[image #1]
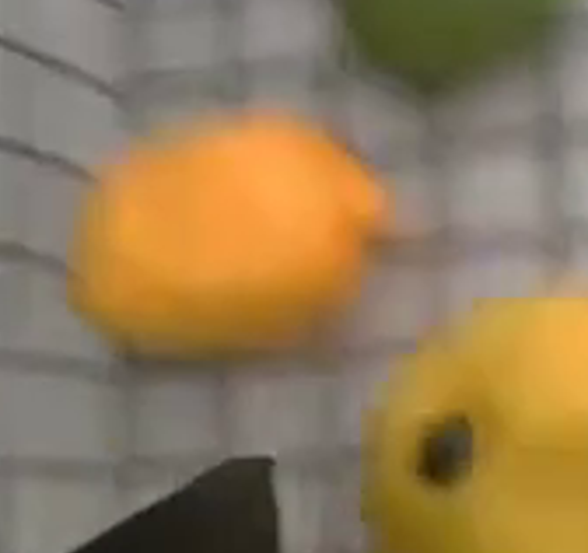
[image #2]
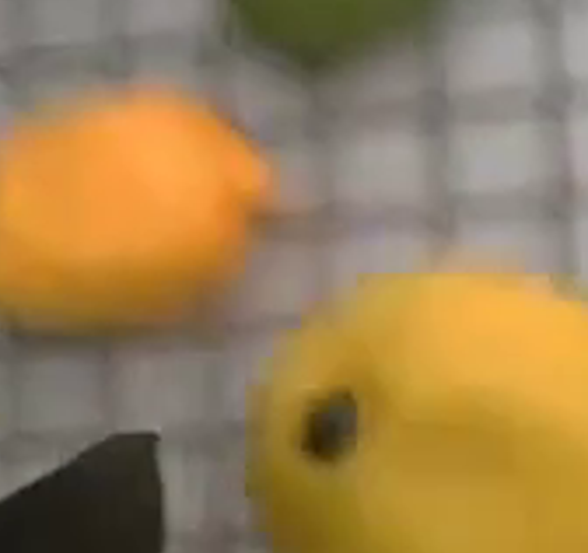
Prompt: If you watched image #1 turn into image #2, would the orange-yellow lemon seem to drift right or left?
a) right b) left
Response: b

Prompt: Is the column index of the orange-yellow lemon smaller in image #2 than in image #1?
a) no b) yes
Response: b

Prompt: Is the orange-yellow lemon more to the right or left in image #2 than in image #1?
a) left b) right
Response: a

